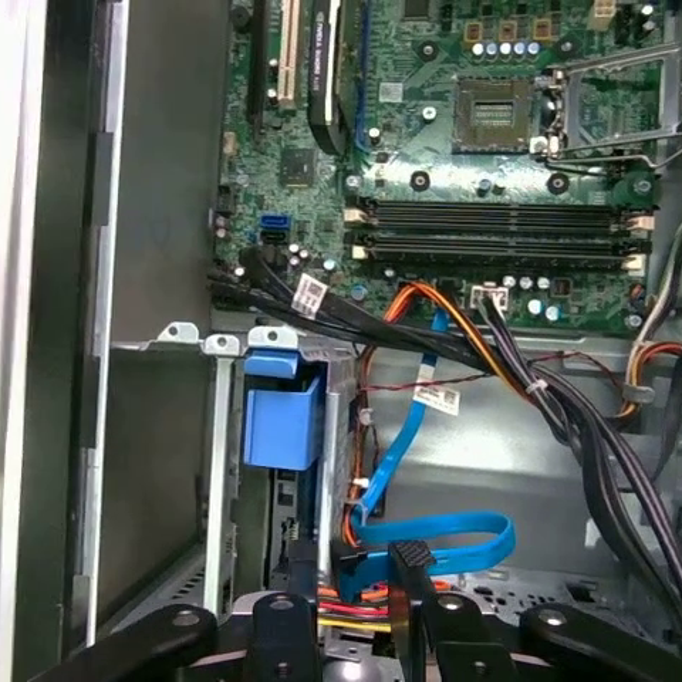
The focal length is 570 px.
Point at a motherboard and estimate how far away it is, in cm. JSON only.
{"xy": [469, 148], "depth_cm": 31.7}
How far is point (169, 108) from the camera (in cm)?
26.9
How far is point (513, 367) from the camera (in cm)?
26.2
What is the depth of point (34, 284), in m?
0.191
